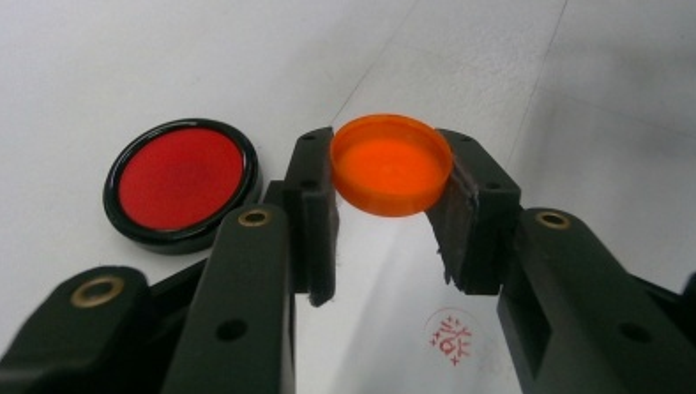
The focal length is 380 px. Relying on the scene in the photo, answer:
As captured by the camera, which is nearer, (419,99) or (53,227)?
(53,227)

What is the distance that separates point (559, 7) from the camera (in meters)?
0.261

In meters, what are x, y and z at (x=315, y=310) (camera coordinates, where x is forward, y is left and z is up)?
(0.155, 0.013, -0.046)

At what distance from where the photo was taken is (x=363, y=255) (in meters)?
0.167

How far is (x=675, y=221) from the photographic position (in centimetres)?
17.2

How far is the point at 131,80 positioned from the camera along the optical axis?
227 millimetres

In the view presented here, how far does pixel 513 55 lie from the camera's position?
23.5 cm

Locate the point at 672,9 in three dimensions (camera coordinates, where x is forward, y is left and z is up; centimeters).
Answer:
(25.9, -22.4, 13.0)

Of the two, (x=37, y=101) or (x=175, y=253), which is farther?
(x=37, y=101)

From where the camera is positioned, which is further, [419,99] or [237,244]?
[419,99]

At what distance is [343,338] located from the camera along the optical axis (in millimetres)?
148

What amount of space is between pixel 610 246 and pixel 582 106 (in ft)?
0.284

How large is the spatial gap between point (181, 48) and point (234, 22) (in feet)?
0.129

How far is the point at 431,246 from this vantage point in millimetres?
168

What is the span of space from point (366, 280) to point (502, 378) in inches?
2.47

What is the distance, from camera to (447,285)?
6.25 inches

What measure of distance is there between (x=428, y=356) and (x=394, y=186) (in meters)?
0.098
